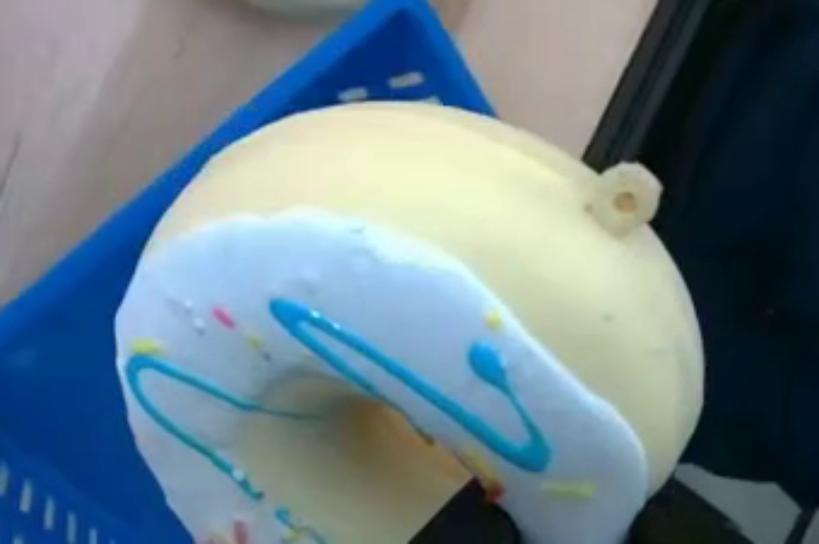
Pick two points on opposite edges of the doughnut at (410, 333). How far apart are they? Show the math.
Actual size ≈ 6.4 cm
Edges: (128, 287), (676, 463)
Apparent size = √((676 - 128)² + (463 - 287)²) = 576 px
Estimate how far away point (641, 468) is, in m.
0.080
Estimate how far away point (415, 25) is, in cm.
16.5
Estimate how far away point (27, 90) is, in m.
0.180
